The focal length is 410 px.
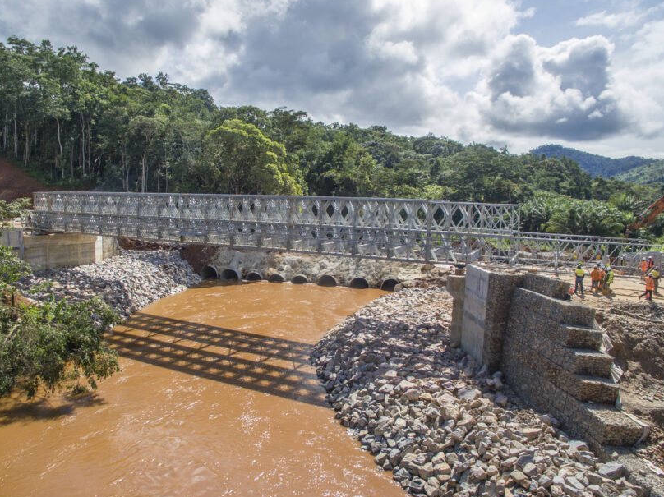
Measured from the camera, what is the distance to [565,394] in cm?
1028

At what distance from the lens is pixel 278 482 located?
9743mm

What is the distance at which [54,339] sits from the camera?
12.6 m

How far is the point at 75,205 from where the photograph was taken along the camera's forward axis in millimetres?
26424

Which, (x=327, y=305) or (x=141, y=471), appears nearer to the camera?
(x=141, y=471)

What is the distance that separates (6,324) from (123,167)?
37470 mm

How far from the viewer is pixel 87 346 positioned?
13473 millimetres

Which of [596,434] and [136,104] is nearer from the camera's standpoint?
[596,434]

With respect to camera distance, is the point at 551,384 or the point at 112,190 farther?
the point at 112,190

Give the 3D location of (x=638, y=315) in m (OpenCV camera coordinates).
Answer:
(10.43, 2.29, 14.50)

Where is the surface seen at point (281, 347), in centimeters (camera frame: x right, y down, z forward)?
(-230, 448, 1828)

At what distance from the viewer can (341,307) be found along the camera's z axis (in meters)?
24.7

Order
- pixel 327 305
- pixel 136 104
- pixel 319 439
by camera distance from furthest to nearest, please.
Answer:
1. pixel 136 104
2. pixel 327 305
3. pixel 319 439

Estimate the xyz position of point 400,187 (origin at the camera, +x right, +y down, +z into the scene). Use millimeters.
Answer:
(7841, -6996, 48082)

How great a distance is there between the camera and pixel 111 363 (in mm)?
13830

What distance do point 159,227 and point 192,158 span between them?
2293cm

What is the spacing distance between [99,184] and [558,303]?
48.4 meters

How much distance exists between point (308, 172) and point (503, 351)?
39.3 metres

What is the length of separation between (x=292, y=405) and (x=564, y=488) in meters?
7.85

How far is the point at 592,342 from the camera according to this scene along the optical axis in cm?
1042

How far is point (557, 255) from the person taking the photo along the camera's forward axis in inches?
791

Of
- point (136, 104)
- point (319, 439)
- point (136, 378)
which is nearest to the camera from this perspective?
point (319, 439)

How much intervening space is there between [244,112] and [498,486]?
146 feet
